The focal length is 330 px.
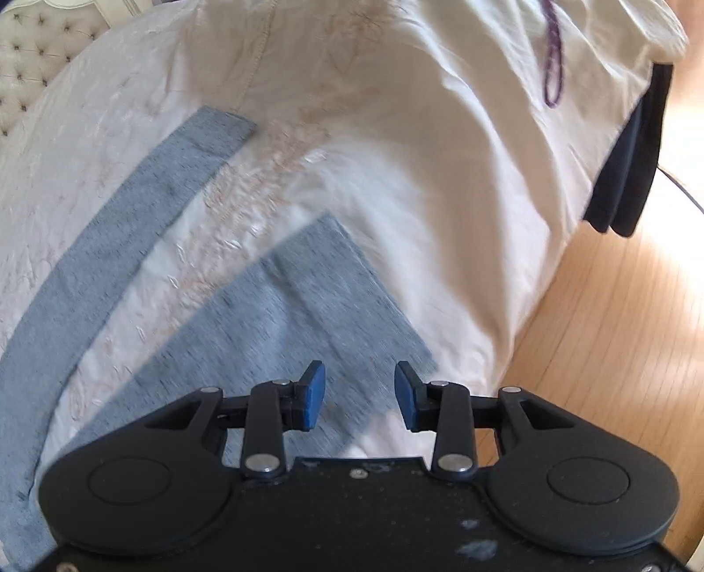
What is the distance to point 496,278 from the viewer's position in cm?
21.3

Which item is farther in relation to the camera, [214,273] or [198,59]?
[198,59]

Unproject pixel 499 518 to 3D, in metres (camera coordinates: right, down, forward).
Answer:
(0.023, 0.037, 0.041)

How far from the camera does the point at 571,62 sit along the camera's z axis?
0.637 feet

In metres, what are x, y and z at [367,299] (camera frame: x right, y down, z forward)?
(0.005, 0.005, 0.209)

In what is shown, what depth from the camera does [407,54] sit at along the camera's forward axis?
19.1 centimetres

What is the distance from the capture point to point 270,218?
0.775ft

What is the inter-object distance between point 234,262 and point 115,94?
63.1cm

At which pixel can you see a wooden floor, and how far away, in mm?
(616, 352), 680 mm

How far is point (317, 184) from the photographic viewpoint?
233 mm

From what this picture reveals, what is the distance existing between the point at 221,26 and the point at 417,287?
463 millimetres

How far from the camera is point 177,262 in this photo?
25.4 centimetres

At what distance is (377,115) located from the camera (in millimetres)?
233

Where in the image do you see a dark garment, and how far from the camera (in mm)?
(629, 167), 344 mm

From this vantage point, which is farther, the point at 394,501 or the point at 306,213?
the point at 306,213

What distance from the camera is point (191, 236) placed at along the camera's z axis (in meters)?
0.261

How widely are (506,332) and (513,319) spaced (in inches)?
0.42

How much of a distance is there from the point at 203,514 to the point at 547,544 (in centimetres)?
5.5

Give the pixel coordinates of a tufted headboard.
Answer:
(34, 48)

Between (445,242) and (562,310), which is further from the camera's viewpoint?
(562,310)
